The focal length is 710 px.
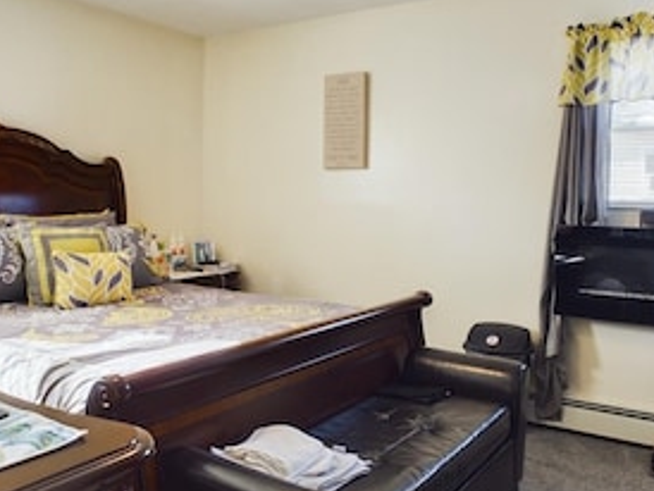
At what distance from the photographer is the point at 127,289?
11.4 ft

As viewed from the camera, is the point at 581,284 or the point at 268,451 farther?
the point at 581,284

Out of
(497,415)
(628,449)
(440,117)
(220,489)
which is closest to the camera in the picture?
(220,489)

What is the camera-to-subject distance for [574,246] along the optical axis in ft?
12.6

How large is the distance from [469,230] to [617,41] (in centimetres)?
126

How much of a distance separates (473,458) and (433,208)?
2383mm

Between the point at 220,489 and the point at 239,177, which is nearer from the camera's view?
the point at 220,489

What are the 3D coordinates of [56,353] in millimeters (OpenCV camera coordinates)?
(-827, 344, 2191)

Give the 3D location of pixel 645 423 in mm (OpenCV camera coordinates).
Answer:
(1750, 978, 3717)

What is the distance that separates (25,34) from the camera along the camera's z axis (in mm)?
4332

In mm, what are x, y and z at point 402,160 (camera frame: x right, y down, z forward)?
(484, -502, 4594)

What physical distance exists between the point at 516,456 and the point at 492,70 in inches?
95.4

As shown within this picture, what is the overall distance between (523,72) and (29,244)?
278 centimetres

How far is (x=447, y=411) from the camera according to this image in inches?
101

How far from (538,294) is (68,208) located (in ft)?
9.19

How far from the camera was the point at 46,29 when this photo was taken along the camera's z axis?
445cm

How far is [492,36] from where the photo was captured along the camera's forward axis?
14.0 feet

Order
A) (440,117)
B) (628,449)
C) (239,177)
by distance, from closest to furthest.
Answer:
(628,449)
(440,117)
(239,177)

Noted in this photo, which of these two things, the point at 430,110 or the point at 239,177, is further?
the point at 239,177

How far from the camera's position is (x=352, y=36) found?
481 cm

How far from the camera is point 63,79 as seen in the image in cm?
453

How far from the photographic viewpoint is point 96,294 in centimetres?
334

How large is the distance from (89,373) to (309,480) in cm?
67
